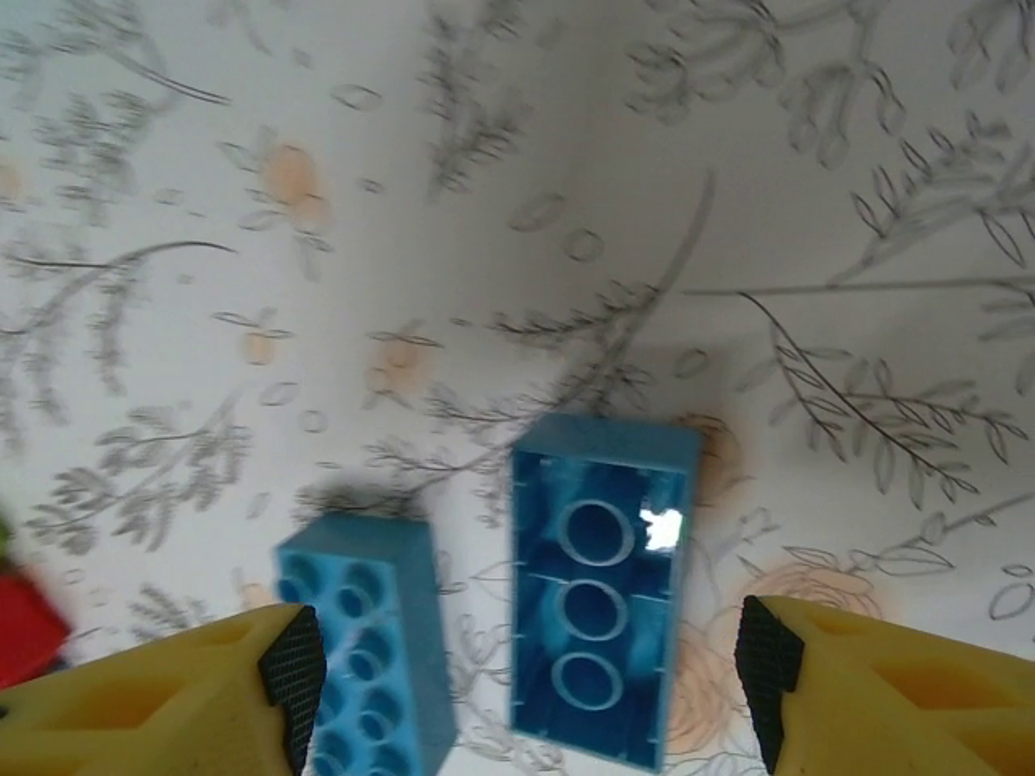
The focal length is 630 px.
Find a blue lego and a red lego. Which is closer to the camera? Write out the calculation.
Blue lego: pixel (602, 485), depth ≈ 11.3 cm
Red lego: pixel (34, 631), depth ≈ 20.7 cm
Compare the depths: 11.3 < 20.7
Closer: blue lego
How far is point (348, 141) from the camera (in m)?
0.131
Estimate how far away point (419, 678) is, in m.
0.146
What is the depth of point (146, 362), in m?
0.168
